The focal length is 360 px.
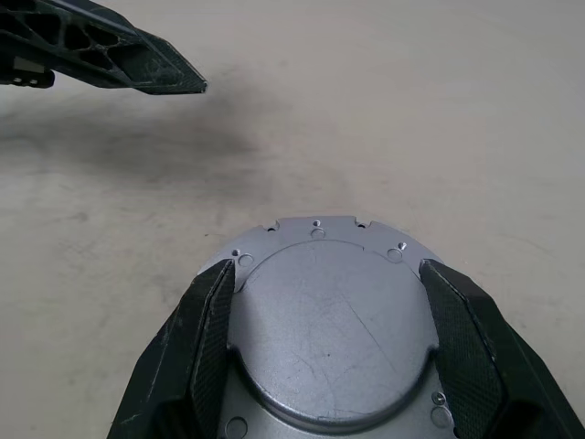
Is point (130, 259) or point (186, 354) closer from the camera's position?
point (186, 354)

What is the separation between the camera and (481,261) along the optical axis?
132mm

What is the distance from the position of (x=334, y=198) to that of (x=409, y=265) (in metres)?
0.058

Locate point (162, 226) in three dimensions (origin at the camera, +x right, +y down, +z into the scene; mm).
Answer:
(-53, 3, 151)

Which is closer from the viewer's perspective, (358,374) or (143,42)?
(358,374)

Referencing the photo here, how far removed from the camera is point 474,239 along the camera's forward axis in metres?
0.139

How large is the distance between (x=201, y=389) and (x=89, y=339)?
2.69 inches

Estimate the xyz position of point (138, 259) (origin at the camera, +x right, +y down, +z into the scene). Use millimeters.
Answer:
(-58, 16, 139)

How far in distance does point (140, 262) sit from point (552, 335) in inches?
5.69

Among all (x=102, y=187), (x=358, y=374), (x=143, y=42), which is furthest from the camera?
(x=102, y=187)

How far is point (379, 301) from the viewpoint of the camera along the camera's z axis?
98 millimetres

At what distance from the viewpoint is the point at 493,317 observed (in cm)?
7.5

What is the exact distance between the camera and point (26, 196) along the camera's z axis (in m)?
0.166

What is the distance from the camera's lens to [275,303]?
0.098 m

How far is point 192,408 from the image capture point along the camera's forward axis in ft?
0.205

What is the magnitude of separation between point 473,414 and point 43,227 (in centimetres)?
16.7

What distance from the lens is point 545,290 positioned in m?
0.124

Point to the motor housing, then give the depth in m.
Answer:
(330,330), 0.092 m
